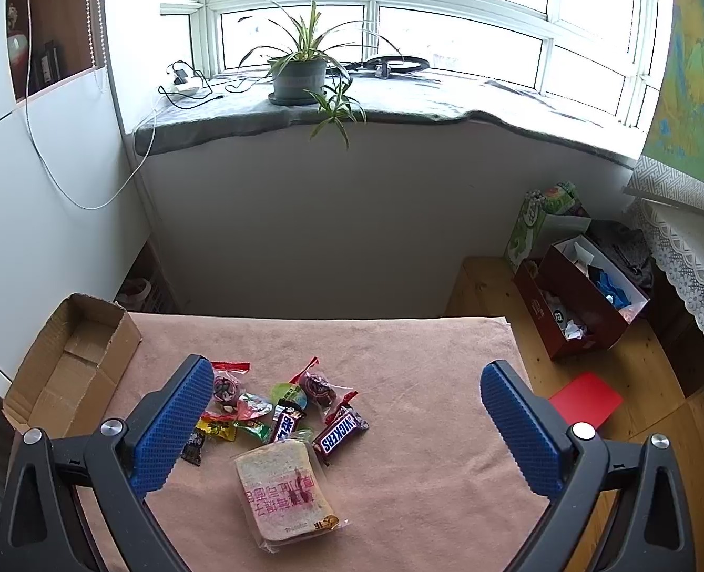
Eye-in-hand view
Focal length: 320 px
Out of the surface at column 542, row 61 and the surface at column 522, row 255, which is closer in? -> The surface at column 522, row 255.
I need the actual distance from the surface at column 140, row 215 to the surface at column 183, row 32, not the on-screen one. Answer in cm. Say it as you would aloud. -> Eighty-one centimetres.
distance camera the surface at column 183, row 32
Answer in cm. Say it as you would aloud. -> Eighty-six centimetres.
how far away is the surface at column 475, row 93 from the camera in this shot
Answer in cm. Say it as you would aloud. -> Ninety-one centimetres.
